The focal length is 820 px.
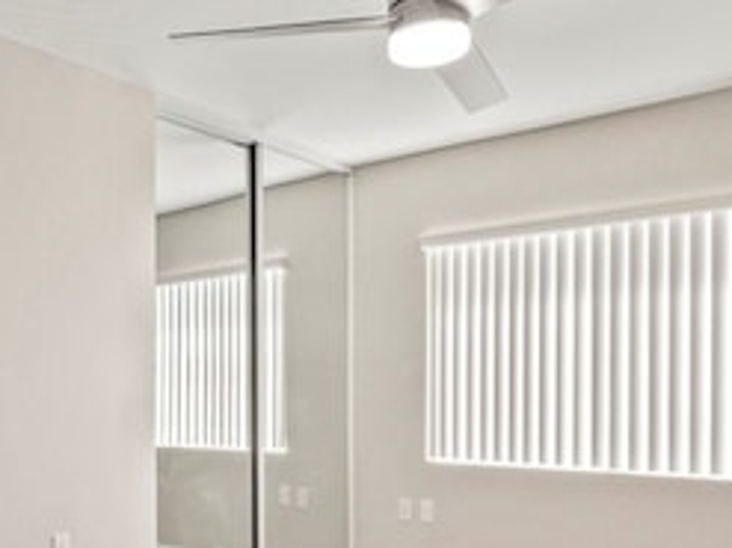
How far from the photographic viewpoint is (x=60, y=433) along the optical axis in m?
2.96

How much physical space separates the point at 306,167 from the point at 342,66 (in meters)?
1.31

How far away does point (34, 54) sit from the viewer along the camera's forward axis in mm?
3075

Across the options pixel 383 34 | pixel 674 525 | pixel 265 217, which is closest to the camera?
pixel 383 34

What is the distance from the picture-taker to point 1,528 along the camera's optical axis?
268 cm

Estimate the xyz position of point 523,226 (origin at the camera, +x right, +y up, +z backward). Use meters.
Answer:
(0.72, 0.19, -4.27)

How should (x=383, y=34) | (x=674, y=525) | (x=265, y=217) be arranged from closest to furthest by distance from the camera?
(x=383, y=34) < (x=674, y=525) < (x=265, y=217)

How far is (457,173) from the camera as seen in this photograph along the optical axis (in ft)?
15.0

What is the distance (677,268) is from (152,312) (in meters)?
2.28

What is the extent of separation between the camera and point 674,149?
157 inches

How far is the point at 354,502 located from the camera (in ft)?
15.1

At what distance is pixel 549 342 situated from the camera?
418cm

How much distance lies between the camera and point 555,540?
13.0ft

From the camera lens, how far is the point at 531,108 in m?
4.02

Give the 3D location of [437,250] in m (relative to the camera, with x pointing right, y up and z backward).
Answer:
(0.34, 0.09, -4.55)

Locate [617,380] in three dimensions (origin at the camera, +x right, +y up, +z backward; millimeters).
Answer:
(1119, -521, -3966)

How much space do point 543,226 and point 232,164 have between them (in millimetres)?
1559

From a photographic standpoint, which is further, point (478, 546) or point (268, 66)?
point (478, 546)

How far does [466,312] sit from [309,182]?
121 centimetres

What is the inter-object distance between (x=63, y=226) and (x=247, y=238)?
1.26 meters

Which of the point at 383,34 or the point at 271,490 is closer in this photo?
the point at 383,34

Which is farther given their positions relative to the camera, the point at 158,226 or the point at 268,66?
the point at 158,226

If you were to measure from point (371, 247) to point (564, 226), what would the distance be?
1.10m
